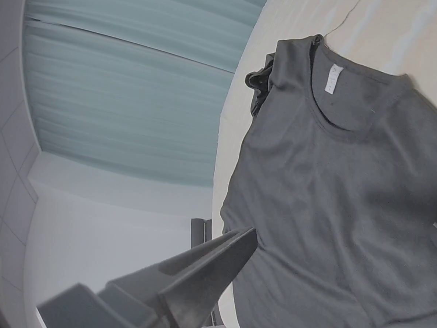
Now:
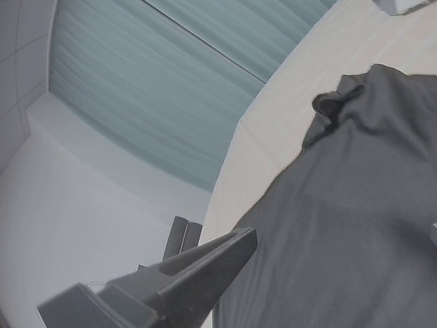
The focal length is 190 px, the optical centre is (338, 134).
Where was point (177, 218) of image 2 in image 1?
[194, 220]
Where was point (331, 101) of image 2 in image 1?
[259, 76]
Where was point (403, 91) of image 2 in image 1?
[295, 53]
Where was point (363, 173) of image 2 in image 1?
[278, 118]
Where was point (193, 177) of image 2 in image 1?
[196, 179]
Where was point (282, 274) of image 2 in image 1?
[251, 206]
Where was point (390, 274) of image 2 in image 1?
[289, 175]
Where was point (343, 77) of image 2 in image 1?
[267, 56]
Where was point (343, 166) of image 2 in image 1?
[270, 118]
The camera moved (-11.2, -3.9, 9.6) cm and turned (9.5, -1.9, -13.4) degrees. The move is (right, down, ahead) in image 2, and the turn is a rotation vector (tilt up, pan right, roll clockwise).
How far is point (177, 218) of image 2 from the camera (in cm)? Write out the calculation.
Match in image 1: (194, 220)
Lens distortion: too large to triangulate
Depth by eye ≈ 154.3 cm
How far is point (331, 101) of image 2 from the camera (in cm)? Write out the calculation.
Match in image 1: (259, 76)
Lens distortion: too large to triangulate
Depth by eye ≈ 28.7 cm
